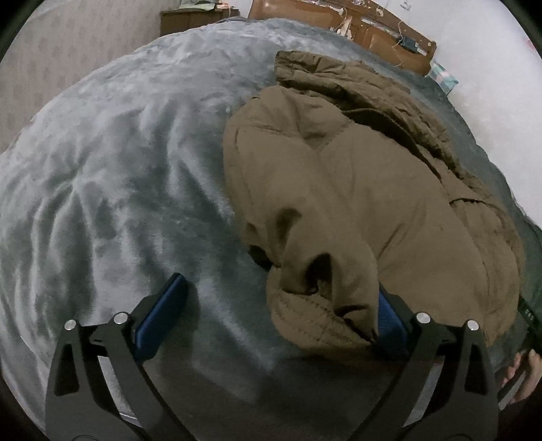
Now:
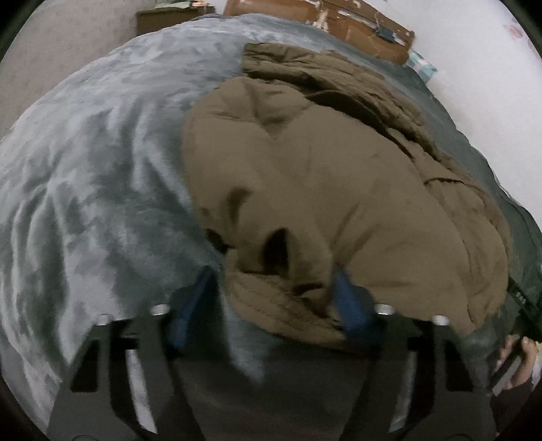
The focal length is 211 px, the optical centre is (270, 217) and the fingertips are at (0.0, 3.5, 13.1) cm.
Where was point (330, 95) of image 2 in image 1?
[367, 113]
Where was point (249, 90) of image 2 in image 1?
[290, 102]
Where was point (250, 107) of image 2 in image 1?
[292, 121]
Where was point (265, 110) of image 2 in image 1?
[306, 124]
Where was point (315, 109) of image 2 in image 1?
[354, 127]
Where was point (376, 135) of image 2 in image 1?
[409, 154]
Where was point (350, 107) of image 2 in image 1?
[385, 125]
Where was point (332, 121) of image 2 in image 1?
[371, 141]
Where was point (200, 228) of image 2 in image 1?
[242, 242]
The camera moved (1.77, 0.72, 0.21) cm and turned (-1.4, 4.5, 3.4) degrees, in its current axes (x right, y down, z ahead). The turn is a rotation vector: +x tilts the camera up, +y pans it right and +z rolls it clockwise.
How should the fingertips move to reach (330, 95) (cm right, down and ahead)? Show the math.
Match in image 1: (367, 113)
Lens distortion: too large to triangulate
Estimated depth ~ 18.4 cm
Right of the camera ~ 6.2 cm
Down from the camera ~ -12.5 cm
Offset = (right, down, depth) - fingertips = (6.2, -12.5, 18.4) - (0.0, 3.5, 13.1) = (6.2, -16.0, 5.3) cm
Would closing now pinch that exact spot? no
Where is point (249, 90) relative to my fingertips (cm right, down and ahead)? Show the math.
Match in image 1: (290, 102)
Lens distortion: too large to triangulate
Estimated depth ~ 17.9 cm
Right of the camera ~ -2.0 cm
Down from the camera ~ -12.5 cm
Offset = (right, down, depth) - fingertips = (-2.0, -12.5, 17.9) - (0.0, 3.5, 13.1) = (-2.0, -16.0, 4.8) cm
Would closing now pinch that exact spot? no
